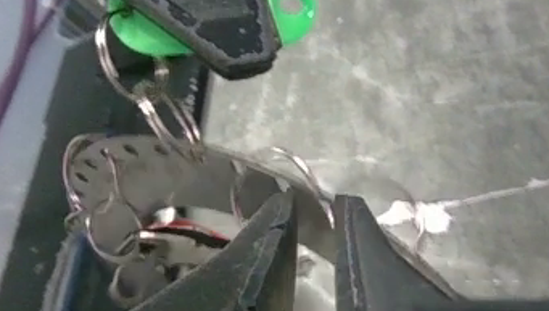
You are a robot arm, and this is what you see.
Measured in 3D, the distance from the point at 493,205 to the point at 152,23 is 0.160 m.
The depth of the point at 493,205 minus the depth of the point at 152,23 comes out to 0.101 m.
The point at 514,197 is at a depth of 0.262 m.
